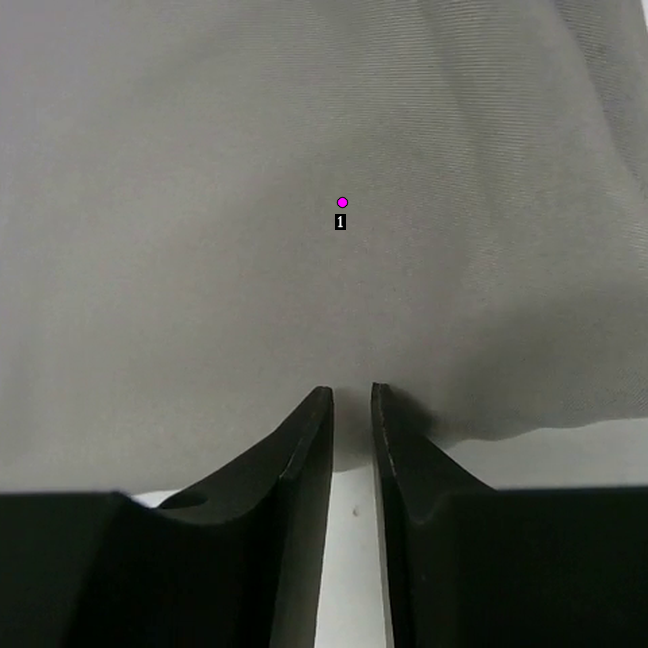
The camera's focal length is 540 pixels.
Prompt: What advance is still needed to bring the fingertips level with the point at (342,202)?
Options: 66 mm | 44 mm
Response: 44 mm

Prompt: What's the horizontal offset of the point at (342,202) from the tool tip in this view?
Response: Left by 3 mm

